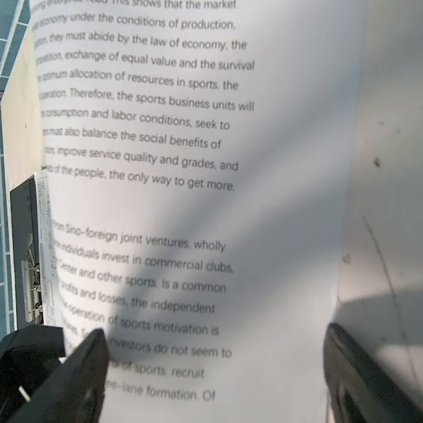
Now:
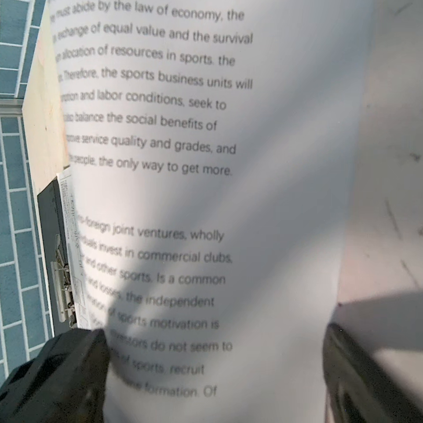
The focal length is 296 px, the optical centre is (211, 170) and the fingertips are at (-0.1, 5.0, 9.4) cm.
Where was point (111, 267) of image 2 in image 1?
[94, 271]
